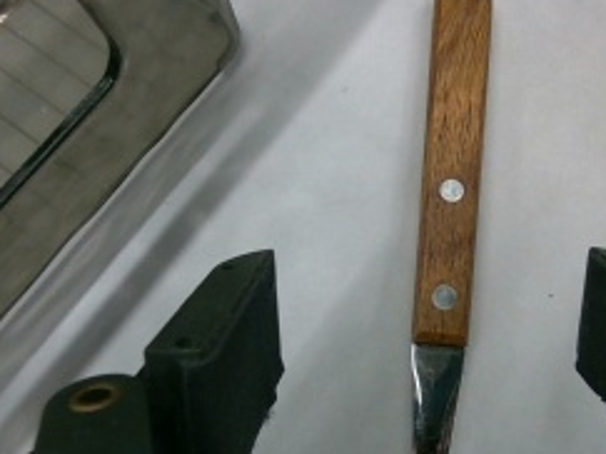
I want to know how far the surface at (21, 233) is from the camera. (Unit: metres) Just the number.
0.131
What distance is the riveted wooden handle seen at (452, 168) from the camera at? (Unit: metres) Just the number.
0.133
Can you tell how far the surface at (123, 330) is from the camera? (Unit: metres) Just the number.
0.143
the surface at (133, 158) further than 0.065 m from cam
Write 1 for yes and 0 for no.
1
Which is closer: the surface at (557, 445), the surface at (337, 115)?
surface at (557, 445)
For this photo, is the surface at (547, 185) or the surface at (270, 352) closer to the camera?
surface at (270, 352)
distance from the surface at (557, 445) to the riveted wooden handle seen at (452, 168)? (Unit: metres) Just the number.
0.073
